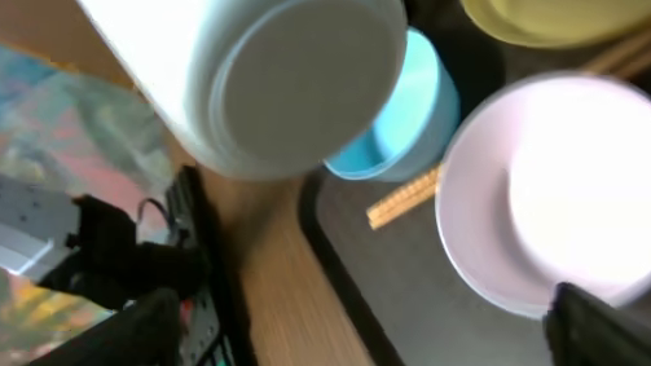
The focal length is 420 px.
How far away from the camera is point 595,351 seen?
0.245 feet

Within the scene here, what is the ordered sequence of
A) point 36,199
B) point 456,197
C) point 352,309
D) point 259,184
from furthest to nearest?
point 259,184 → point 36,199 → point 352,309 → point 456,197

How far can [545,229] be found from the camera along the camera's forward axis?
230 mm

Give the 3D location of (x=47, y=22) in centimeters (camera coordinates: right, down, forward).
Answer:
(-51.2, -29.7, 80.2)

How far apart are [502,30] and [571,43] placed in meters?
0.053

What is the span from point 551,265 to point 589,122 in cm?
8.0

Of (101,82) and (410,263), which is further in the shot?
(101,82)

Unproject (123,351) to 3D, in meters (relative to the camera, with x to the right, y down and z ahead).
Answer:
(-0.035, 0.029, 0.077)

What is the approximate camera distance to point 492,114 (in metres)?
0.226

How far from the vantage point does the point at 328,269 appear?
352mm

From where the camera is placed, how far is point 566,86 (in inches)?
7.82

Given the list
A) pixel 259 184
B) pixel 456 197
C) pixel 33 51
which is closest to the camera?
pixel 456 197

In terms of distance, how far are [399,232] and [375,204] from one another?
3.5cm

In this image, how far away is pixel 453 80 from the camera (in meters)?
0.316

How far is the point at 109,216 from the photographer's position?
0.432 metres

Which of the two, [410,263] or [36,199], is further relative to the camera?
[36,199]

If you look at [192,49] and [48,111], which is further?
[48,111]

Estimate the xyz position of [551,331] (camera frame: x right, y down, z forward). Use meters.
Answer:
(0.051, 0.034, 0.092)

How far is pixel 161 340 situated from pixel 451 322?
0.214 m

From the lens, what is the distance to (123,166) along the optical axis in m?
1.019

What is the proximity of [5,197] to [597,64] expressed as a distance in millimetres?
446

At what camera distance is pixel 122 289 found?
0.420 m
